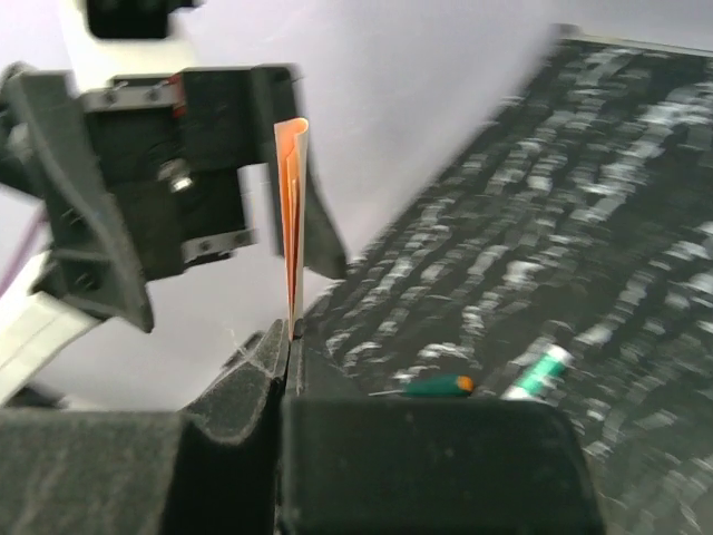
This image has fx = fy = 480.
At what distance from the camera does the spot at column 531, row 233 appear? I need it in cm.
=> 64.3
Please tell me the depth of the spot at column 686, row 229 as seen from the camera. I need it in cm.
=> 53.1
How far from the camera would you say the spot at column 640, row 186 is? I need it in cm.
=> 58.8
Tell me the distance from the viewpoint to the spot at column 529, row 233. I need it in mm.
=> 645
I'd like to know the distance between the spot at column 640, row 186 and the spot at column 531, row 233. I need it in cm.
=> 12.8
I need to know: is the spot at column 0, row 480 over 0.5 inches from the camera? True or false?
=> True.
